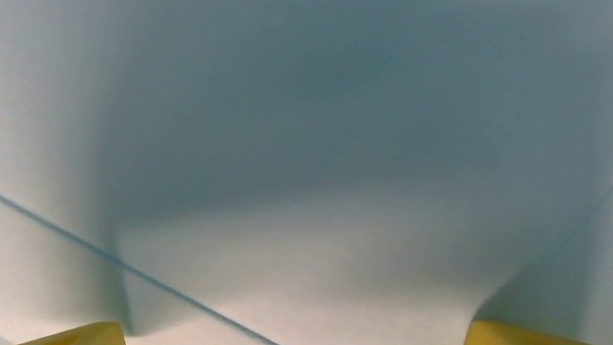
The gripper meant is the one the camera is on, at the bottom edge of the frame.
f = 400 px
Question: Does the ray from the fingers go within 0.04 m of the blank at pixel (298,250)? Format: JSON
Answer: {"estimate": true}

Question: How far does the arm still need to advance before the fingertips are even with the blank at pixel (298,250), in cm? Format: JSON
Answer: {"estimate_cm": 0.8}

